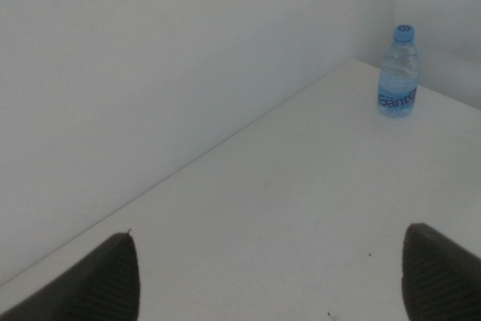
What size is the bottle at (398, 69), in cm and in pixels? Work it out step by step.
Physical size ≈ 15.9 cm
Endpoints: (395, 117), (402, 25)
Size in the image = √((402 − 395)² + (117 − 25)²) = 92 px
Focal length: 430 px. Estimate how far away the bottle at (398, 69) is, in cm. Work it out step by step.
Depth = focal length × physical size / size in the image = 430 × 15.9 / 92 = 74.3 cm
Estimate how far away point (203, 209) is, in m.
0.682
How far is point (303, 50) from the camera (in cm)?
81.4
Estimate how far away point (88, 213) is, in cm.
67.2
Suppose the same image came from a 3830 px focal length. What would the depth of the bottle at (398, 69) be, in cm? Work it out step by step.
Depth = focal length × physical size / size in the image = 3830 × 15.9 / 92 = 661.9 cm
